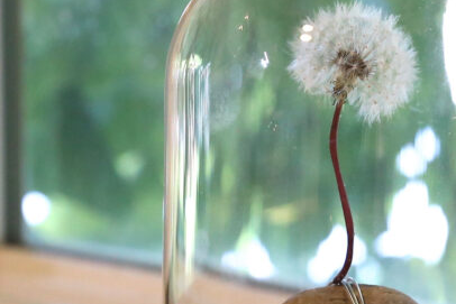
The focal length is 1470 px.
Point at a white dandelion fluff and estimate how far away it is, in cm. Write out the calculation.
Location: (355, 58)
Edges: (297, 31), (412, 85)
Size in pixels = sqrt((412 - 297)**2 + (85 - 31)**2) = 127 px
Real size ~ 3.7 cm
Distance = focal length * real size / size in pixels = 1470 * 3.7 / 127 = 42.8 cm
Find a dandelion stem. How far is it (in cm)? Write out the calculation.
Location: (342, 197)
Edges: (337, 101), (339, 283)
Size in pixels = sqrt((339 - 337)**2 + (283 - 101)**2) = 182 px
Real size ~ 5.4 cm
Distance = focal length * real size / size in pixels = 1470 * 5.4 / 182 = 43.6 cm
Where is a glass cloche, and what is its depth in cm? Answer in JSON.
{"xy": [345, 183], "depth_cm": 45.1}
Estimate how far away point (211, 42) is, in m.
0.45
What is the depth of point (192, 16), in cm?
45.9
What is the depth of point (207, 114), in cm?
45.5
